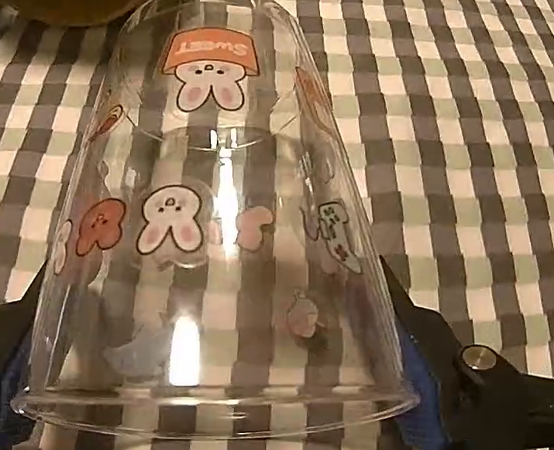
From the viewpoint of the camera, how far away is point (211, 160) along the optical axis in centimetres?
7.8

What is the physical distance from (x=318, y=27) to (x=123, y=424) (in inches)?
6.15

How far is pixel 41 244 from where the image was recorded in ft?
0.429

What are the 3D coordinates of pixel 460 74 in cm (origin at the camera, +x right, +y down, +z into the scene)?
(7.4, -5.6, 17.2)

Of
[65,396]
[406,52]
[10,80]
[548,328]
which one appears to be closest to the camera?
[65,396]

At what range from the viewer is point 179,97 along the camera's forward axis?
0.277ft

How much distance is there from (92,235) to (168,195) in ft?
0.050

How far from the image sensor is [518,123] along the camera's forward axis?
164mm

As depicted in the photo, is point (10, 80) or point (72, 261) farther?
point (10, 80)

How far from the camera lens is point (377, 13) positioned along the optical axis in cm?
18.4

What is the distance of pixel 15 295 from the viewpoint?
0.123 meters

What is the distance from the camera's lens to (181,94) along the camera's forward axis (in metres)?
0.085

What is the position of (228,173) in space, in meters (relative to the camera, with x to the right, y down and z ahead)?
(-0.008, -0.008, 0.077)

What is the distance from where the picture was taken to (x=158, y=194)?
0.075 metres

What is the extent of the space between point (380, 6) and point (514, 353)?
14.7 centimetres

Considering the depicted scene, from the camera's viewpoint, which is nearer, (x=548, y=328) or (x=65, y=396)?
(x=65, y=396)

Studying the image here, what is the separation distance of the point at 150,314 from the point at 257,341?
0.051ft
